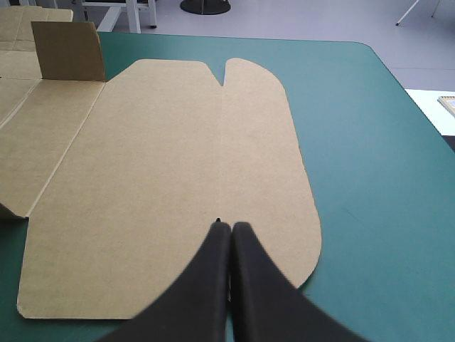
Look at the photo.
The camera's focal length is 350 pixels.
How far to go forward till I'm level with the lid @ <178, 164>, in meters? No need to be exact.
~0.27 meters
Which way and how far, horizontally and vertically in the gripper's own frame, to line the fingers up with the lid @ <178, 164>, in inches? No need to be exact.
2 inches left, 3 inches down
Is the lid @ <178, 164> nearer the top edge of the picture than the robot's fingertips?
yes
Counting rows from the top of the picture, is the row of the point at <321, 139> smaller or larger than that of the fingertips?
smaller
